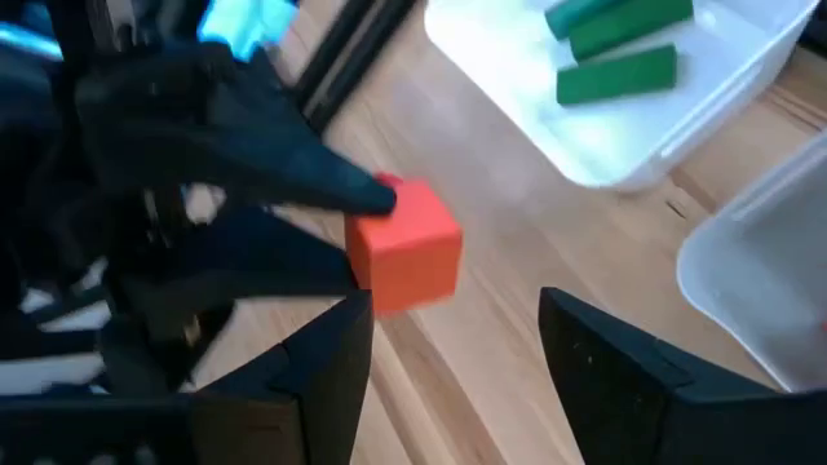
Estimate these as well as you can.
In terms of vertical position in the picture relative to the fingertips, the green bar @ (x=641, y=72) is further up.
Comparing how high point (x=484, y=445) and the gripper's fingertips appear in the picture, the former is lower.
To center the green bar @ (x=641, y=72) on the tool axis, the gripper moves 13 cm right and 6 cm up.
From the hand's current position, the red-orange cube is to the left.
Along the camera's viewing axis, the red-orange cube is 13 cm out.
